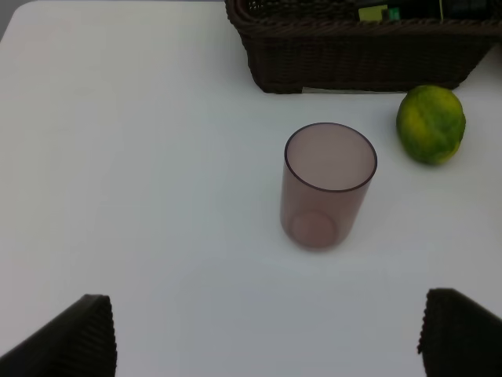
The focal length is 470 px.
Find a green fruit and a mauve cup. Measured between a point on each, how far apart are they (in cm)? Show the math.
Green fruit: pixel (431, 118), depth ≈ 43.0 cm
Mauve cup: pixel (330, 166), depth ≈ 36.9 cm
Gap across the image ≈ 11.0 cm
Depth gap = 43.0 - 36.9 = 6.1 cm
Distance = √(gap across the image² + depth gap²) = √(11.0² + 6.1²) = 12.6 cm
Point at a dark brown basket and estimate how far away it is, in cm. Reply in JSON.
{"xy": [302, 43], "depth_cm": 46.0}
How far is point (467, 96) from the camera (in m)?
0.532
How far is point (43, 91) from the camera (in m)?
0.524
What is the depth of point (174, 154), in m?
0.473
